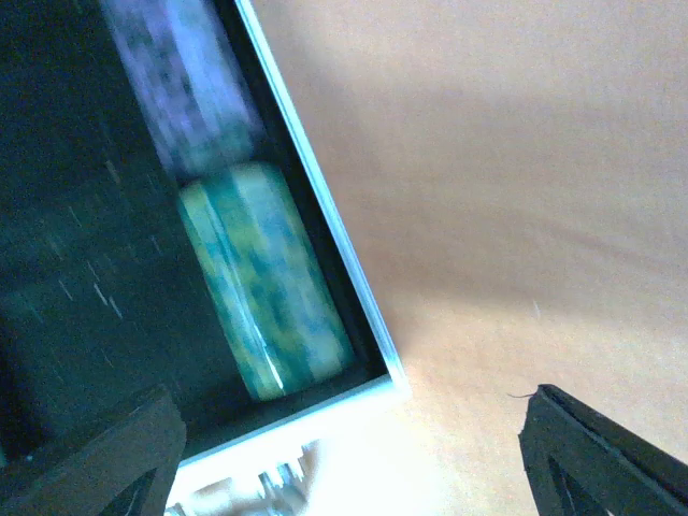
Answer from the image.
Input: Roughly how far is the spot at pixel (645, 445) from the spot at pixel (248, 168) in the actual scene?
Output: 126 millimetres
Input: Range to the spot at pixel (248, 168)?
Output: 143 millimetres
Input: Of the spot at pixel (233, 189) and the spot at pixel (6, 202), which one is farther from the camera?
Output: the spot at pixel (6, 202)
Input: How far apart, point to point, are the spot at pixel (233, 189) and the spot at pixel (112, 375)?
Output: 98 millimetres
